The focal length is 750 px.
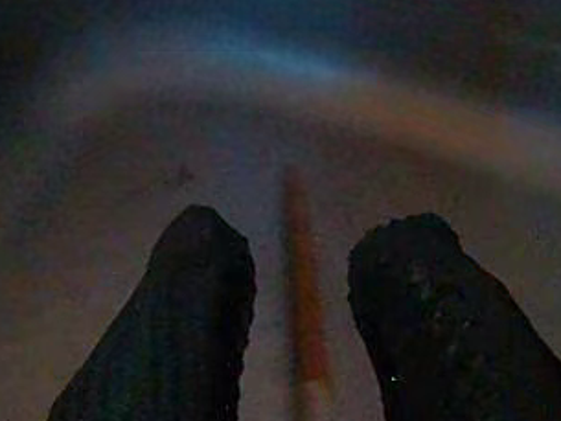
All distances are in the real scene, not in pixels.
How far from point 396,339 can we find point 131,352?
0.095 feet

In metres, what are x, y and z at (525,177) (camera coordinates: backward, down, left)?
(-0.338, -0.015, -0.111)

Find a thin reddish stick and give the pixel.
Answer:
(309, 346)

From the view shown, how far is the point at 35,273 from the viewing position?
0.286 m

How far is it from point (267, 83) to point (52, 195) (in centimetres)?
11.0

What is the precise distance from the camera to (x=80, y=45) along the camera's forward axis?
1.009 feet

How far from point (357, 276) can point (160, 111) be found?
0.815 feet

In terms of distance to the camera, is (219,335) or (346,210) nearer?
(219,335)

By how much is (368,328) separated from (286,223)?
225 millimetres

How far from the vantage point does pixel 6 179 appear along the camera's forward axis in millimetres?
292

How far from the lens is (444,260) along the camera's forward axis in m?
0.086

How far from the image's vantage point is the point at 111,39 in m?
0.316

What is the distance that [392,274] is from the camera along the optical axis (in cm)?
8.8

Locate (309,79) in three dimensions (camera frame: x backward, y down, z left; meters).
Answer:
(-0.340, -0.061, -0.014)

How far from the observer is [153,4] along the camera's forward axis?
315mm

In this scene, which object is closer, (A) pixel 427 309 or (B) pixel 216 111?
(A) pixel 427 309

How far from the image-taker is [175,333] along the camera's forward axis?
0.233ft
